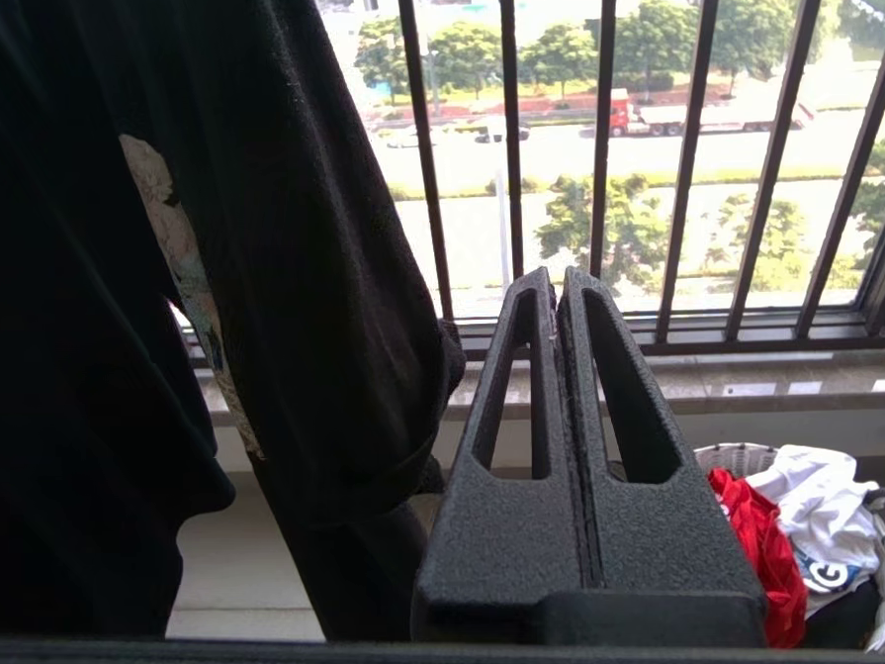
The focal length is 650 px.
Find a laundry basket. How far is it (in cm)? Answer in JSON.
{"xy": [746, 459], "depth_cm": 97.3}
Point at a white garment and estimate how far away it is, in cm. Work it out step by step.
Location: (811, 487)
Edges: (795, 445), (857, 585)
Span in pixels = sqrt((857 - 795)^2 + (585 - 445)^2) = 153 px
True span ≈ 19.7 cm
Depth = focal length * true span / span in pixels = 650 * 19.7 / 153 = 83.7 cm
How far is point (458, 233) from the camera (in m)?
1.057
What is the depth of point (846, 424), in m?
1.159
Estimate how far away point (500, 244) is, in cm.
107.3
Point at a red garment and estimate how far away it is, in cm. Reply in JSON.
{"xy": [754, 514], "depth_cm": 79.7}
